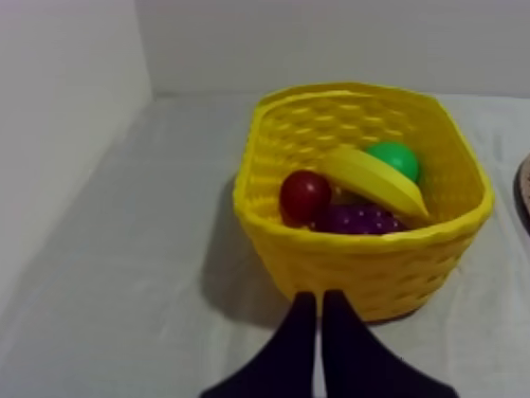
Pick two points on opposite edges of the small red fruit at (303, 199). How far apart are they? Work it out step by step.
Real span ~ 5.1 cm
Opposite edges: (279, 199), (331, 199)
Apparent span = 331 - 279 = 52 px
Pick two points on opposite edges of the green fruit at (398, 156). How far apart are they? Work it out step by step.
Real span ~ 5.2 cm
Opposite edges: (377, 143), (420, 170)
Apparent span = sqrt((420 - 377)**2 + (170 - 143)**2) = 51 px
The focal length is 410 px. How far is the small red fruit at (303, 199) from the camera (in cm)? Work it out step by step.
Depth = focal length * real span / apparent span = 410 * 5.1 / 52 = 40.2 cm
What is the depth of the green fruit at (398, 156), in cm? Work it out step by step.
Depth = focal length * real span / apparent span = 410 * 5.2 / 51 = 41.8 cm
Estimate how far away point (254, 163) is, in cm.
35.3
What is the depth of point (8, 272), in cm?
35.2
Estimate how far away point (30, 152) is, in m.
0.392
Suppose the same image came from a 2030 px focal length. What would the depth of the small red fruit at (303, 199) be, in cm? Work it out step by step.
Depth = focal length * real span / apparent span = 2030 * 5.1 / 52 = 199.1 cm
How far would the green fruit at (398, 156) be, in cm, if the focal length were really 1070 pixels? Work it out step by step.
Depth = focal length * real span / apparent span = 1070 * 5.2 / 51 = 109.1 cm
